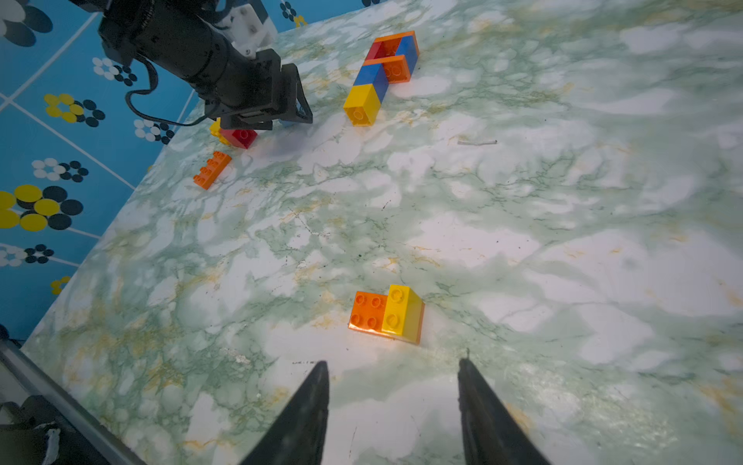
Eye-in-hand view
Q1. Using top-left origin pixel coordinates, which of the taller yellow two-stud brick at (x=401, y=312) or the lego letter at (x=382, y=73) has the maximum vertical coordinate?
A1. the taller yellow two-stud brick

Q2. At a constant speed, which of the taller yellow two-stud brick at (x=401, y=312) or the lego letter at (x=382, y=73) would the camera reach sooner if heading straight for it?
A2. the taller yellow two-stud brick

